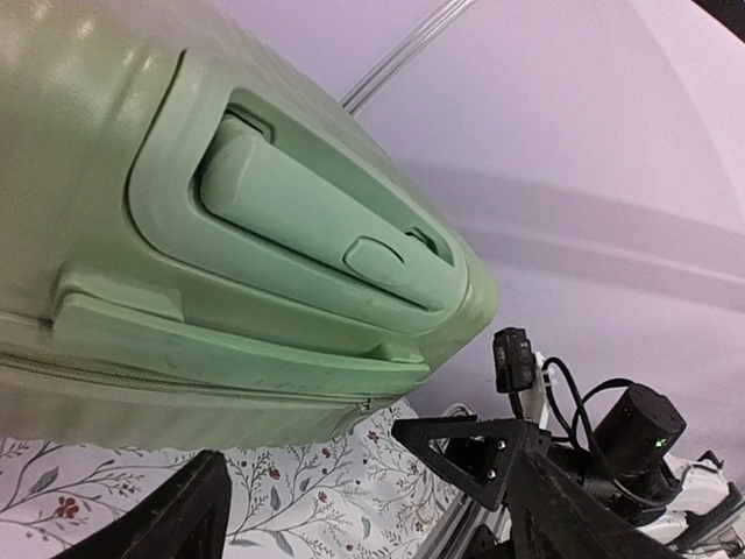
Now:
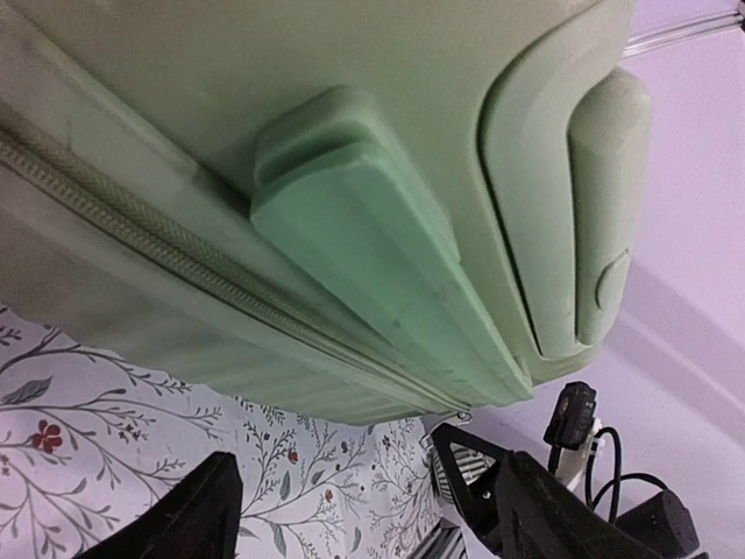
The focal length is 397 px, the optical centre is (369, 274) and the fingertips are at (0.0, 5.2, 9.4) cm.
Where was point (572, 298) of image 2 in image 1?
[350, 288]
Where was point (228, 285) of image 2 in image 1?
[101, 375]
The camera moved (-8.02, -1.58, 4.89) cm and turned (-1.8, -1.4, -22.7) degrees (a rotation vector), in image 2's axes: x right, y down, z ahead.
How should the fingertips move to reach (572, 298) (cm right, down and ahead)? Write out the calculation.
In image 1: (350, 288)
Lens distortion: too large to triangulate
Depth by eye ≈ 13.8 cm
Right of the camera ≈ 7.8 cm
Down from the camera ≈ 0.9 cm
Offset = (right, down, depth) - fingertips = (7.8, 0.9, 13.8) - (0.0, 5.2, 9.4) = (7.8, -4.3, 4.4) cm
If I closed now, would that point be between the fingertips? no
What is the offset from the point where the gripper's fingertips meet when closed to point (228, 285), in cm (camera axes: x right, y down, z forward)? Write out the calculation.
In image 1: (101, 375)
Lens distortion: too large to triangulate
Depth by eye ≈ 9.8 cm
Right of the camera = (x - centre x) × depth / focal length = (228 - 369) × 9.8 / 397 = -3.5 cm
Down from the camera = (y - centre y) × depth / focal length = (285 - 274) × 9.8 / 397 = 0.3 cm
Offset = (right, down, depth) - fingertips = (-3.5, 0.3, 9.8) - (0.0, 5.2, 9.4) = (-3.5, -4.9, 0.4) cm
If I closed now, would that point be between the fingertips? no
